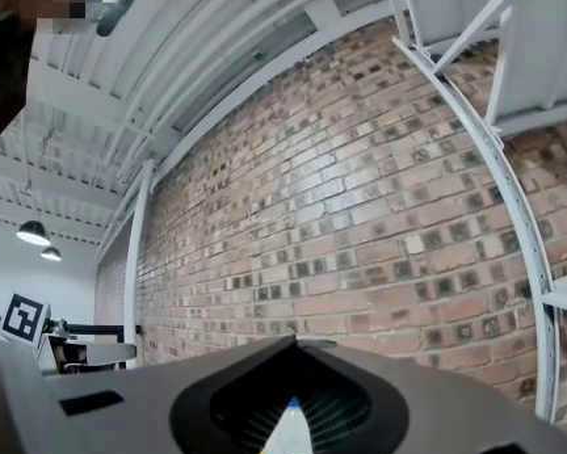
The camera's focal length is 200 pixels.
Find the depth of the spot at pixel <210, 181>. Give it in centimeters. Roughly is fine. Its depth is about 118cm.
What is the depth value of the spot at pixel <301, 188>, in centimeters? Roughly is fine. 73cm, roughly.
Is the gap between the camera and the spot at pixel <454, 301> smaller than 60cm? Yes.
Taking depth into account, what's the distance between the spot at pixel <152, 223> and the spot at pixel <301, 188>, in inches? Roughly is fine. About 65in apart.
